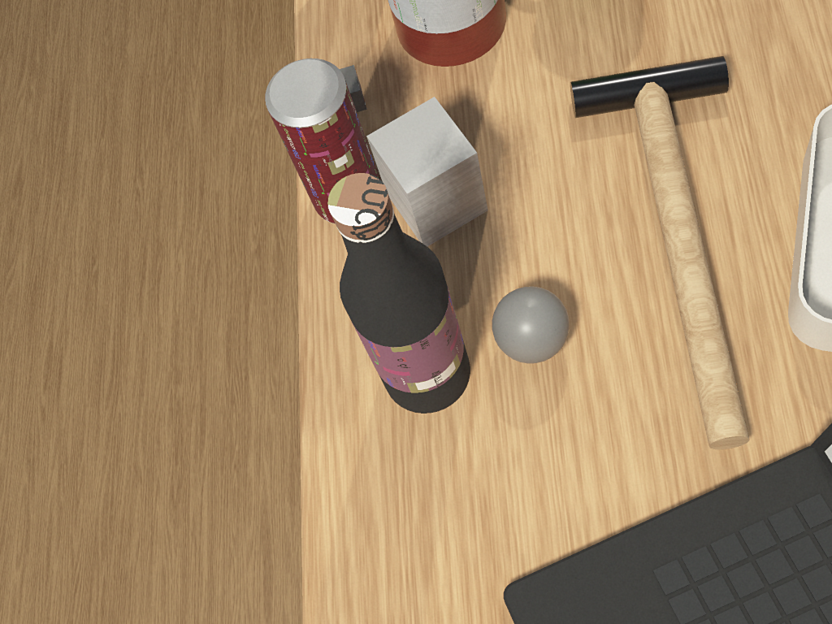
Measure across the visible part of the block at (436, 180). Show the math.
Real size ≈ 9.2 cm
Opposite edges: (399, 117), (463, 225)
Size in the image = √((463 - 399)² + (225 - 117)²) = 126 px
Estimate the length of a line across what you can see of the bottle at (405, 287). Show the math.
Real size ≈ 5.8 cm
Opposite edges: (348, 316), (441, 269)
Size in the image = √((441 - 348)² + (316 - 269)²) = 104 px
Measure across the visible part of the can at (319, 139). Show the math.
Real size ≈ 5.1 cm
Opposite edges: (289, 154), (359, 121)
Size in the image = √((359 - 289)² + (154 - 121)²) = 77 px
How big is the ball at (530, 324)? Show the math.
Real size ≈ 5.0 cm
Opposite edges: (503, 297), (558, 352)
Size in the image = √((558 - 503)² + (352 - 297)²) = 78 px
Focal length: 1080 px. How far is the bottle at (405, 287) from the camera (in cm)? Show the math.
Depth = focal length × real size / size in the image = 1080 × 5.8 / 104 = 60.2 cm
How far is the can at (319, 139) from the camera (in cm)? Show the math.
Depth = focal length × real size / size in the image = 1080 × 5.1 / 77 = 71.5 cm
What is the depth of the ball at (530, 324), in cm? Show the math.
Depth = focal length × real size / size in the image = 1080 × 5.0 / 78 = 69.2 cm
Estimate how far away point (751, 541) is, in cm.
64.5
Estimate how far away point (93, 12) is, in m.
2.00
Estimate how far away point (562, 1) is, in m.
0.85
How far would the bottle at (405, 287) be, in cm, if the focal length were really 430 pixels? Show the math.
Depth = focal length × real size / size in the image = 430 × 5.8 / 104 = 24.0 cm
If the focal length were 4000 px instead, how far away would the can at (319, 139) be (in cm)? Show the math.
Depth = focal length × real size / size in the image = 4000 × 5.1 / 77 = 264.9 cm
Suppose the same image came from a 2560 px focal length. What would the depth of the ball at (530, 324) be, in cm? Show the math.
Depth = focal length × real size / size in the image = 2560 × 5.0 / 78 = 164.1 cm
